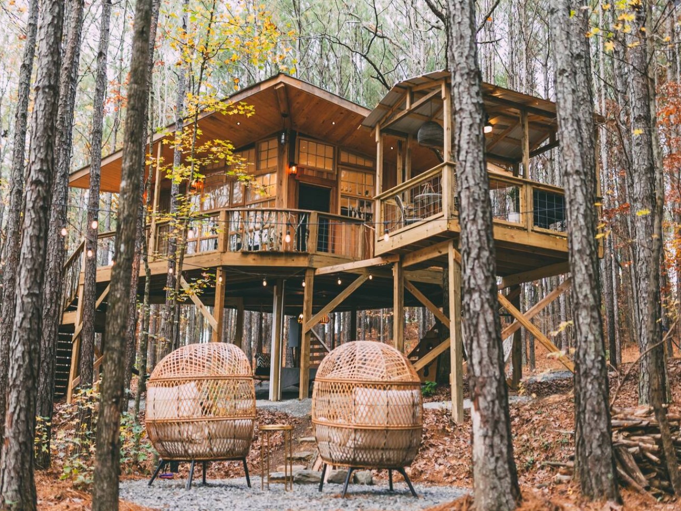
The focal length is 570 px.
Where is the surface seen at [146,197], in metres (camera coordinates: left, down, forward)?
(5.10, -1.53, 14.81)

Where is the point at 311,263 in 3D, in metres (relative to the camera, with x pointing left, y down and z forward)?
(0.70, 0.19, 13.64)

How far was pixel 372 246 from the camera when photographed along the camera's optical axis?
14657 mm

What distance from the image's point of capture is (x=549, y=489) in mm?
6252

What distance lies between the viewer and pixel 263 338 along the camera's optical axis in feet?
114

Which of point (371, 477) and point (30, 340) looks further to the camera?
point (371, 477)

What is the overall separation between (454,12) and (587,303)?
317 centimetres

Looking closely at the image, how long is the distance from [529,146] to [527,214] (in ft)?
10.7

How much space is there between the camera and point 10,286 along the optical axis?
7515 millimetres

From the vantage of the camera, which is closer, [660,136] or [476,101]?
[476,101]

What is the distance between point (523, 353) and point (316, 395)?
2357 centimetres

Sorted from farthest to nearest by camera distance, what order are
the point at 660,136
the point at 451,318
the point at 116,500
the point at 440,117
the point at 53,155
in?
the point at 660,136, the point at 440,117, the point at 451,318, the point at 53,155, the point at 116,500

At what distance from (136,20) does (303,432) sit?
869 cm

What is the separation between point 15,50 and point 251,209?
727 inches

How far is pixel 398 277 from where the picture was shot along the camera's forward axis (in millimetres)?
11808

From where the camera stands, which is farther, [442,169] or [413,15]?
[413,15]

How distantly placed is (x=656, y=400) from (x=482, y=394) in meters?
2.28

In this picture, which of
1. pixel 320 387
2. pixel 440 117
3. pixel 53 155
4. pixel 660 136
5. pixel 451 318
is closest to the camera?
pixel 53 155

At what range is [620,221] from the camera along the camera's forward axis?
2027 cm

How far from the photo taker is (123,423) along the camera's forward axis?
9779 millimetres

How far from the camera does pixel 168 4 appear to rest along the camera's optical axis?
28868 millimetres

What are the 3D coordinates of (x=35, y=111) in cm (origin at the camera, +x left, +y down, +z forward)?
(281, -132, 515)

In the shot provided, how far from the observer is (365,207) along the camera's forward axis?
53.1 ft
